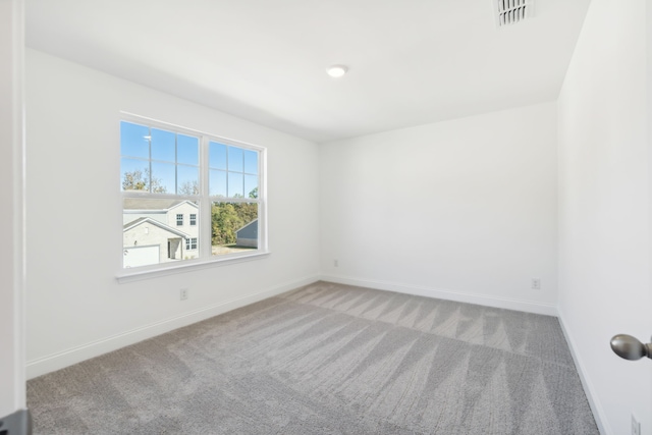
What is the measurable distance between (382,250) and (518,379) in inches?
101

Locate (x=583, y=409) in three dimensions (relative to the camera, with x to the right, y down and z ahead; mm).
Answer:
(1600, 1191, 1776)

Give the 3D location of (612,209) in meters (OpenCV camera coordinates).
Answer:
(1.44, -0.04, 1.43)

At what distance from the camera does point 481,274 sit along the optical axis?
3717 mm

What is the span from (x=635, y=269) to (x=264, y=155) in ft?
12.6

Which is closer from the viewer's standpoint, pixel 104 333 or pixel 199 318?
pixel 104 333

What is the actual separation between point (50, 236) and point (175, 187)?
1.13m

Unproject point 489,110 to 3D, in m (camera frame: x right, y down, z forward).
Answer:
(2.03, -1.33, 3.54)

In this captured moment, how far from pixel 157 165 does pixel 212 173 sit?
642 mm

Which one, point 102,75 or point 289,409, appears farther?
point 102,75

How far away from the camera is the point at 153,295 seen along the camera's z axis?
112 inches

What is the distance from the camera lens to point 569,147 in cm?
252

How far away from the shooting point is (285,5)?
1759 millimetres

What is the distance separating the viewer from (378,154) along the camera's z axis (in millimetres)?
4516

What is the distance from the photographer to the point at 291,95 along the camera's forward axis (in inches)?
120

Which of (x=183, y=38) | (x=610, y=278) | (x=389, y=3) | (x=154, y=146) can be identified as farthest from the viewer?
(x=154, y=146)

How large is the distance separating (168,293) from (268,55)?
2.49m

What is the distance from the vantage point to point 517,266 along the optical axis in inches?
138

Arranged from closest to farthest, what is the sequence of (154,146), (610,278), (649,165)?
1. (649,165)
2. (610,278)
3. (154,146)

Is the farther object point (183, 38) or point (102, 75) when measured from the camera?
point (102, 75)

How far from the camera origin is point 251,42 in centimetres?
212

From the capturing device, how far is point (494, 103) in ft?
10.9

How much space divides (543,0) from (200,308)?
3917mm
